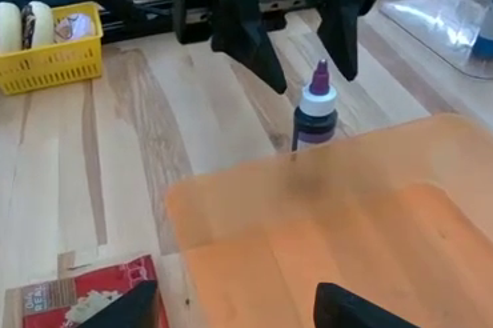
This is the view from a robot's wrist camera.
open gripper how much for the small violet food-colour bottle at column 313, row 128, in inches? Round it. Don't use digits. One inch.
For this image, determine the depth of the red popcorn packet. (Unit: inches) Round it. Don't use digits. Thirteen inches.
